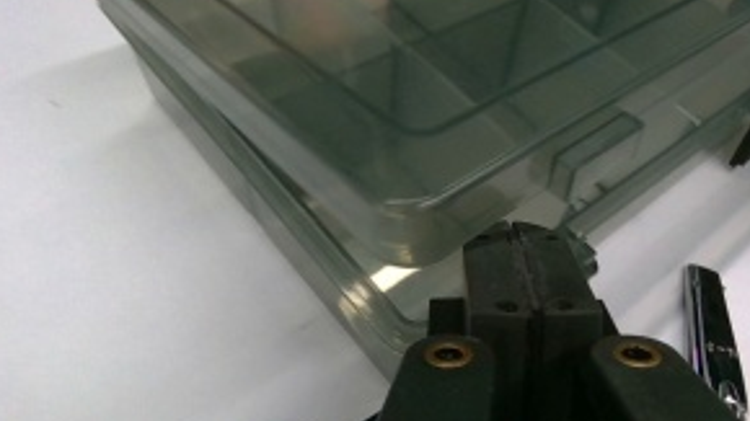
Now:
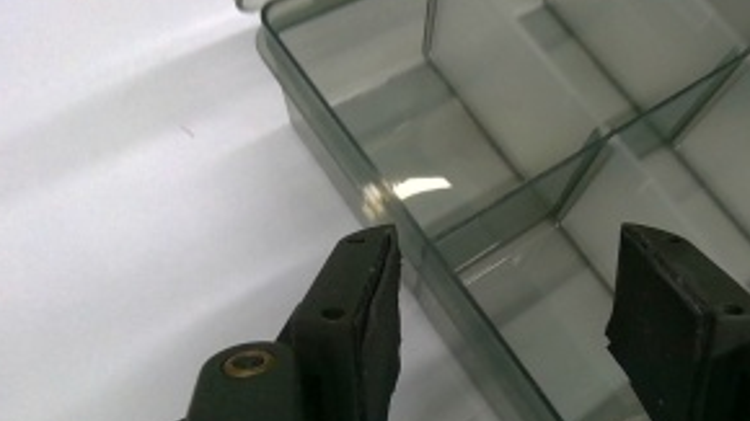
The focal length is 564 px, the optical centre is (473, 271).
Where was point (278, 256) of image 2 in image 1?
[132, 197]
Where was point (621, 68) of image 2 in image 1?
[456, 42]
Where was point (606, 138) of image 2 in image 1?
[401, 51]
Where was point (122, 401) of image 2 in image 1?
out of view
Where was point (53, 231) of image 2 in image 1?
out of view
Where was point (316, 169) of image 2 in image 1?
[175, 129]
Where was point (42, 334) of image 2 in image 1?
out of view
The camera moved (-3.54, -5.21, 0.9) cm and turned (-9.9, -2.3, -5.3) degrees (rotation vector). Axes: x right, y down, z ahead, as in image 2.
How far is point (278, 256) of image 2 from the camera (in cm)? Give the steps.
In image 1: (132, 197)
Lens distortion: small
With the camera's turn undone = (132, 197) rotated by (9.9, 2.3, 5.3) degrees = (161, 66)
Parallax in y = 66 − 256 = -190 px
Pixels from centre = 66 − 271 = -205 px
Depth = (focal length × move down − pixels from centre × move ahead) ÷ parallax = (564 × (-5.21) − (-205) × 0.9) ÷ (-190) = (-2938.44 − (-184.5)) ÷ (-190) = -2753.94 ÷ (-190) = 14.5 cm
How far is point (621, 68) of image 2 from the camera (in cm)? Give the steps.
In image 1: (456, 42)
Lens distortion: small
With the camera's turn undone = (456, 42) rotated by (9.9, 2.3, 5.3) degrees = (506, -81)
Parallax in y = -81 − 68 = -149 px
Pixels from centre = -81 − 271 = -352 px
Depth = (focal length × move down − pixels from centre × move ahead) ÷ parallax = (564 × (-5.21) − (-352) × 0.9) ÷ (-149) = (-2938.44 − (-316.8)) ÷ (-149) = -2621.64 ÷ (-149) = 17.6 cm
